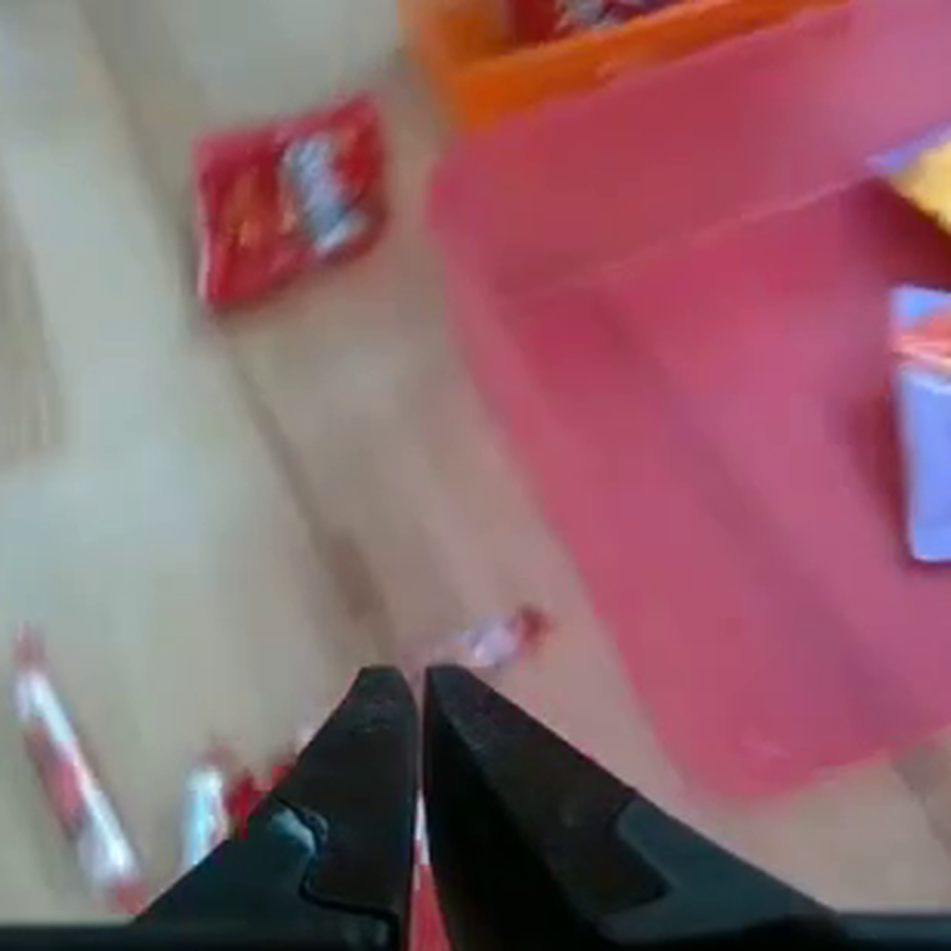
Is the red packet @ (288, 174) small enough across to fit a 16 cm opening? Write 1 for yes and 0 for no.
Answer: 1
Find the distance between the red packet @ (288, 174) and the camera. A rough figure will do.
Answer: About 0.35 m.
